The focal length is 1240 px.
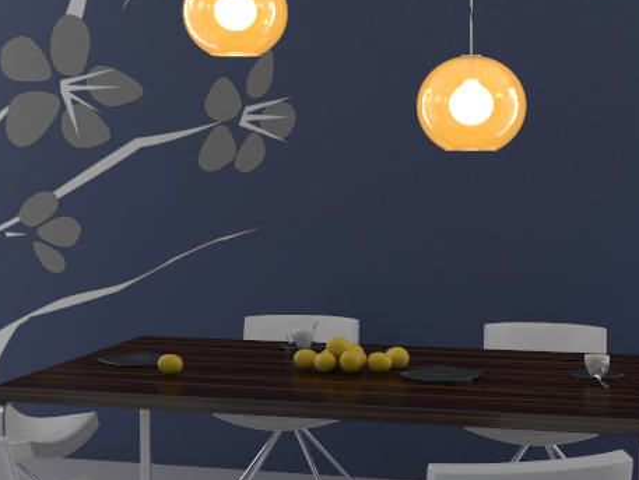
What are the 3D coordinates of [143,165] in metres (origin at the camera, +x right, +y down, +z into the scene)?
(-0.85, -0.36, 6.04)

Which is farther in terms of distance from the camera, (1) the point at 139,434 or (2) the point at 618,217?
(1) the point at 139,434

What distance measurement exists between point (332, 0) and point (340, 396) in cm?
252

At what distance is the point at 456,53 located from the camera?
18.3 feet

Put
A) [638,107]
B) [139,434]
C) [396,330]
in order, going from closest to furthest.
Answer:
[638,107]
[396,330]
[139,434]

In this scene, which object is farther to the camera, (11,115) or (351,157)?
(11,115)

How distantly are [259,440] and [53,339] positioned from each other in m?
1.16

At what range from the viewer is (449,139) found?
13.0 ft

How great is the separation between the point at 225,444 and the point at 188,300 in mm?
716

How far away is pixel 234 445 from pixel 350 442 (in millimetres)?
580

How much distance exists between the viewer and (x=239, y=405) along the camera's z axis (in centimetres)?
374

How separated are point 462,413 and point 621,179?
2.21 metres

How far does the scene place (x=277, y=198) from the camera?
5860 millimetres

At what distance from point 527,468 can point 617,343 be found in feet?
9.04

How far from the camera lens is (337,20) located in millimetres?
5719

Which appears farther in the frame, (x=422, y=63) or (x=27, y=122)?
(x=27, y=122)

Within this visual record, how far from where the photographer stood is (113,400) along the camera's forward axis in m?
3.86

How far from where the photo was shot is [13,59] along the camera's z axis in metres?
6.20

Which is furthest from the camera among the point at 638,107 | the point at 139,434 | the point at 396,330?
the point at 139,434

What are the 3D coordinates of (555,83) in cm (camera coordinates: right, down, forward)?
(105, -70, 545)

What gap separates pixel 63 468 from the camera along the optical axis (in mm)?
6076

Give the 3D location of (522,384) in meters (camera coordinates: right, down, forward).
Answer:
(0.65, 0.46, 3.94)

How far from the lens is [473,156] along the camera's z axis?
5585 millimetres
